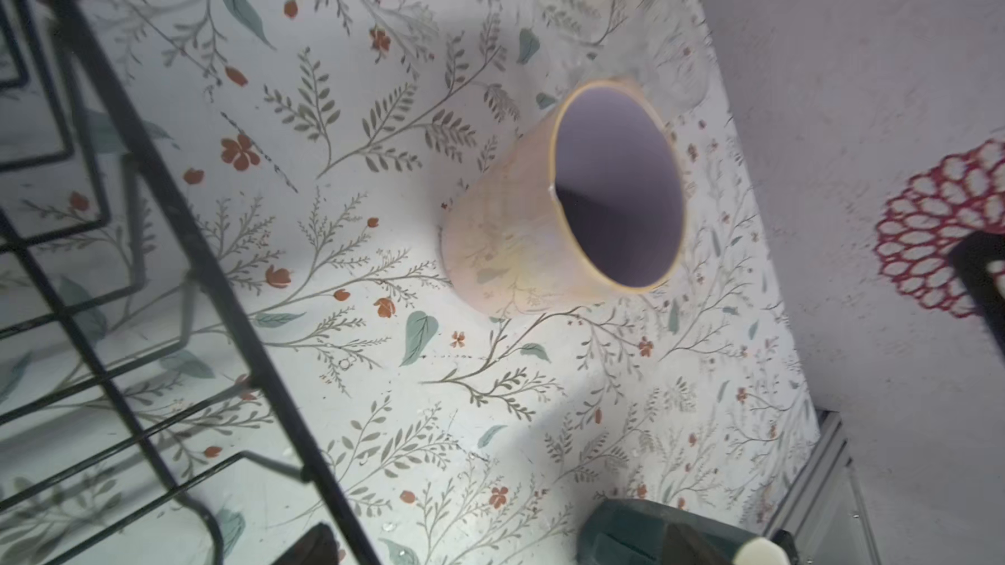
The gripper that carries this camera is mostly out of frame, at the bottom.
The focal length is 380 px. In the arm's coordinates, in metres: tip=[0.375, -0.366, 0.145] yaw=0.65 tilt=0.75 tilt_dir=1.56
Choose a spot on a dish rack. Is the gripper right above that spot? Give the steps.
Dish rack: at (65, 313)
Where the gripper would land: (378, 452)
Gap right in the picture ≈ -0.129 m
Gap up in the picture ≈ 0.065 m
Picture right, in the arm's axes = (cos(yaw), sin(yaw)) = (cos(0.65), sin(0.65)) = (0.796, 0.605)
Picture up, in the arm's axes = (-sin(yaw), cos(yaw)) = (-0.605, 0.796)
Move = gap right * picture right + gap up * picture up = -0.129 * (0.796, 0.605) + 0.065 * (-0.605, 0.796) = (-0.142, -0.026) m
New position = tip + move = (0.375, -0.366) + (-0.142, -0.026) = (0.233, -0.392) m
Length of the move = sqrt((-0.142)^2 + (-0.026)^2) = 0.144 m
Lined up (within 0.02 m)? 0.144 >= 0.02, so no
